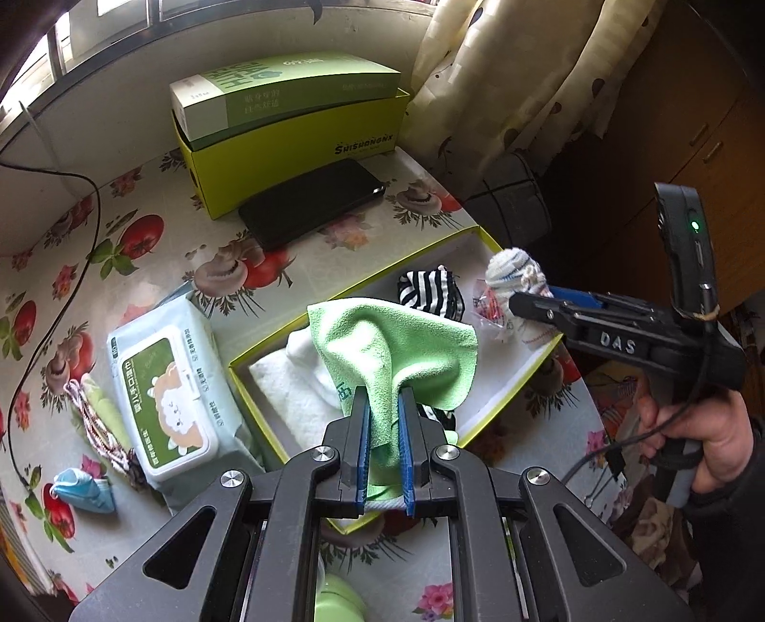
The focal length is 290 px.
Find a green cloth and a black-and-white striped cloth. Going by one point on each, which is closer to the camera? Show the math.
Green cloth: at (383, 346), depth ~ 12.5 cm
Black-and-white striped cloth: at (431, 292), depth ~ 24.8 cm
Depths: 12.5 < 24.8
Answer: green cloth
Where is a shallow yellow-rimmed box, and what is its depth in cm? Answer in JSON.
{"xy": [506, 363], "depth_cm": 27.5}
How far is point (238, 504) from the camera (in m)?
0.056
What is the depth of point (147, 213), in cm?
26.7
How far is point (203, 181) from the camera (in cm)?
22.8
